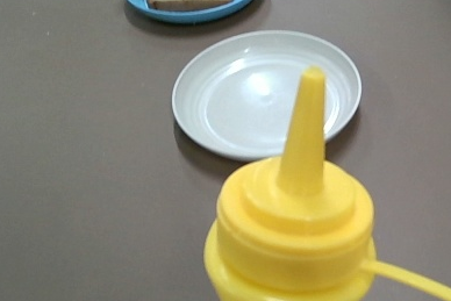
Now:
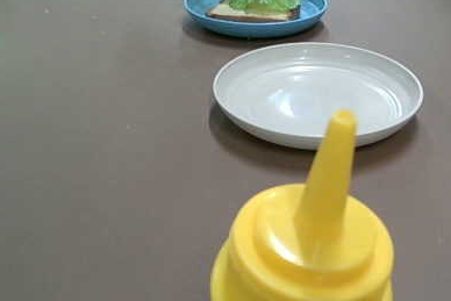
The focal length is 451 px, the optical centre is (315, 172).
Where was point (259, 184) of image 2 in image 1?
hidden
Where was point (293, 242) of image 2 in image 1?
moved
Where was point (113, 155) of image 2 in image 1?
[99, 190]
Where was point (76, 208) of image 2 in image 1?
[83, 252]
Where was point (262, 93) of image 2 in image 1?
[217, 99]
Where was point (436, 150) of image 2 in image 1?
[376, 141]
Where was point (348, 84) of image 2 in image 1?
[294, 75]
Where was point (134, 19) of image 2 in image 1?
[75, 10]
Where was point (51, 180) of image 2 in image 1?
[53, 226]
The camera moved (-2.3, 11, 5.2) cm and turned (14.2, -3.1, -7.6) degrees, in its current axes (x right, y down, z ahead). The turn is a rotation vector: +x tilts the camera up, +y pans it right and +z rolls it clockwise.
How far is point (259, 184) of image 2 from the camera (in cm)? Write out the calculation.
In image 1: hidden, so can't triangulate
Depth by eye ≈ 34.6 cm
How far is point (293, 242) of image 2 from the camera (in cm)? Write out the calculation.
In image 1: it moved, so can't triangulate
Depth by eye ≈ 9.3 cm
